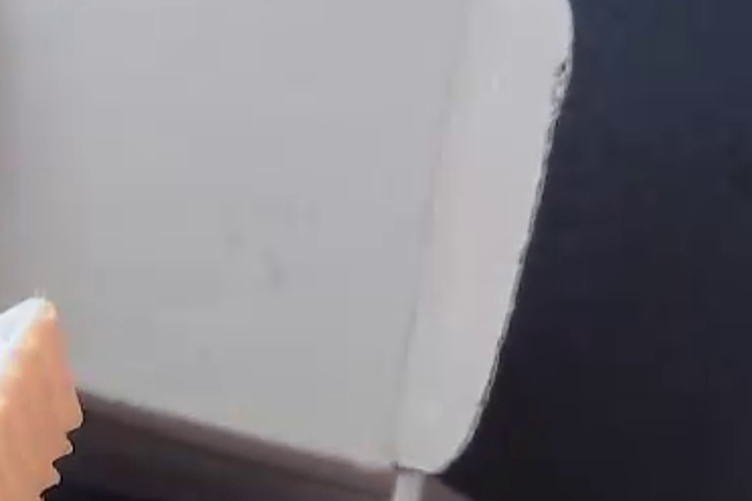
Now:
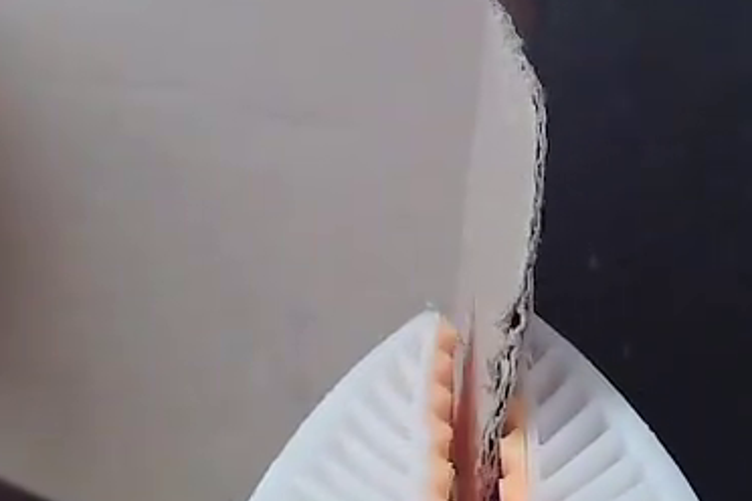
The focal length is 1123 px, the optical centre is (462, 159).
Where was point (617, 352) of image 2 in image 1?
hidden
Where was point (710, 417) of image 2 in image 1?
[557, 374]
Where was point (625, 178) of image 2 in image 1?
hidden
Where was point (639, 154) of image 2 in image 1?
hidden
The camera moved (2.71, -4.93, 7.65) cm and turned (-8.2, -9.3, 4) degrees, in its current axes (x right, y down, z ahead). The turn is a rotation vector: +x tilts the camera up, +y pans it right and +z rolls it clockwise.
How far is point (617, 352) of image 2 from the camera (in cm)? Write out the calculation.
Match in image 1: hidden, so can't triangulate
Depth by eye ≈ 27.7 cm
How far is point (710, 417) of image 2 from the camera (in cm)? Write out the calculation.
Match in image 1: (557, 374)
Lens distortion: too large to triangulate
Depth by eye ≈ 26.3 cm
